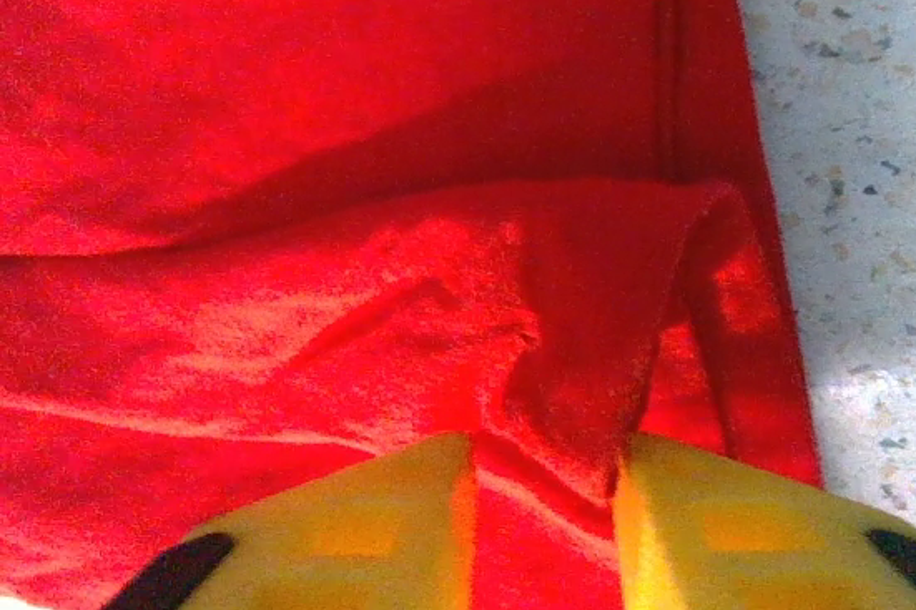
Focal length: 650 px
Prompt: vertical offset, wrist-cam image, gripper line to the red cloth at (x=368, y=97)
Give it in millimetres.
Response: Up: 45 mm

Prompt: Left or right of the gripper: the red cloth?
Response: Left

Prompt: 20 mm forward along the gripper axis — would that still leave it short of the red cloth? True or false?
Response: True

